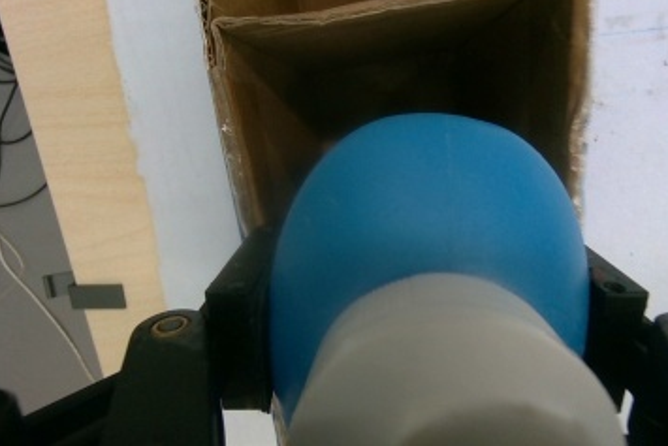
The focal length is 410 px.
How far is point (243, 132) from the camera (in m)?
0.12
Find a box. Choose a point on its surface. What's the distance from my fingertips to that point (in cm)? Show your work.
Where the fingertips would meet: pixel (400, 247), depth ≈ 11.4 cm
Box: pixel (371, 78), depth ≈ 26.9 cm
Ahead = object depth − fingertip depth = 26.9 − 11.4 = 15.5 cm
Right of the fingertips ≈ -0.6 cm
Down from the fingertips ≈ -10.2 cm
Straight-line distance = √(ahead² + right² + down²) = √(15.5² + (-0.6)² + (-10.2)²) = 18.6 cm
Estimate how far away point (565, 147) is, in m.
0.12
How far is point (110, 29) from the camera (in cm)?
27.5
